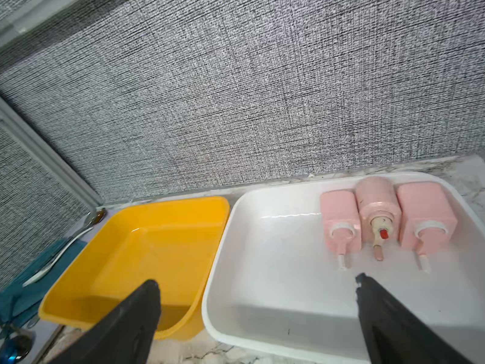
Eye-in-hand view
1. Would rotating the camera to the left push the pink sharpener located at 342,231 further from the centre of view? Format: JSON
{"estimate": "yes"}
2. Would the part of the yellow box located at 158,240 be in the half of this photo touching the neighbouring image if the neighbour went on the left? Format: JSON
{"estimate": "yes"}
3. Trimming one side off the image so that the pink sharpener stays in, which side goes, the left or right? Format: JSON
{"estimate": "left"}
